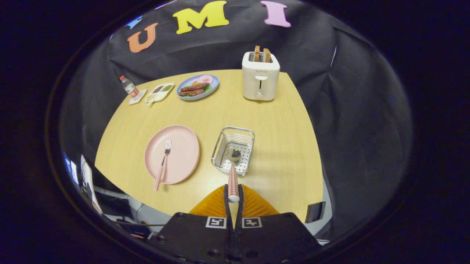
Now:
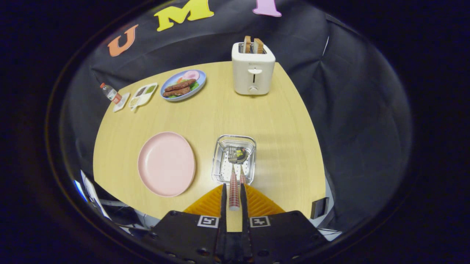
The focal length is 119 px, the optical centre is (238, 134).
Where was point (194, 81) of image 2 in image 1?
[207, 84]
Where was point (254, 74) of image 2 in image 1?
[260, 81]
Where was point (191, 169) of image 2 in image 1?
[195, 160]
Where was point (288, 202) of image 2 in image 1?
[283, 204]
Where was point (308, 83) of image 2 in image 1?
[316, 94]
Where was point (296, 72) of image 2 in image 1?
[305, 84]
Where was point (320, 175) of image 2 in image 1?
[318, 179]
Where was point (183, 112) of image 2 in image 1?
[195, 111]
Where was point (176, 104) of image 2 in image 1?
[189, 103]
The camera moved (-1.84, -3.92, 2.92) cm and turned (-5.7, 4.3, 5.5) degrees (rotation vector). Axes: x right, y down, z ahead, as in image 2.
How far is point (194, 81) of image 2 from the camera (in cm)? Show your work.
In image 1: (207, 84)
Lens distortion: too large to triangulate
Depth by eye ≈ 41.1 cm
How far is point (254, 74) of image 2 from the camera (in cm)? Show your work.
In image 1: (260, 81)
Lens distortion: too large to triangulate
Depth by eye ≈ 30.5 cm
